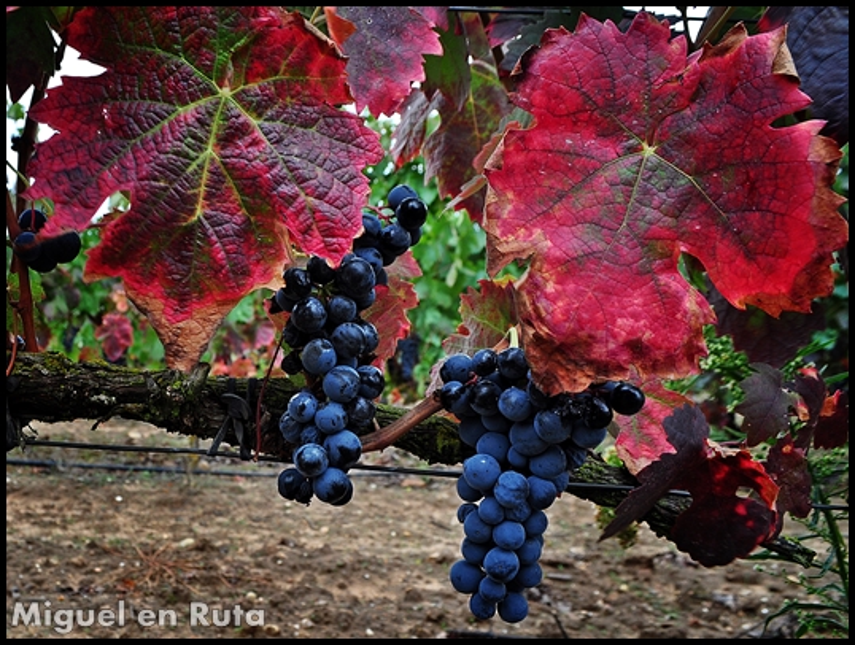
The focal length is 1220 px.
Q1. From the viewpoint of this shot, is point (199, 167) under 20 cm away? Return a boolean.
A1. False

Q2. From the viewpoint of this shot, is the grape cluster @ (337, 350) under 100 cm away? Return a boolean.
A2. True

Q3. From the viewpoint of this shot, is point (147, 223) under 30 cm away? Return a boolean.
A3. False

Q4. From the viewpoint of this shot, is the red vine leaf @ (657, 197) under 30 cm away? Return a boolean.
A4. False

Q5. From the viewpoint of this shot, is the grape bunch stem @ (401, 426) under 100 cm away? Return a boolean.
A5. True

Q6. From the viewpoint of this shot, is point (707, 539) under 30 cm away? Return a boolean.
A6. False

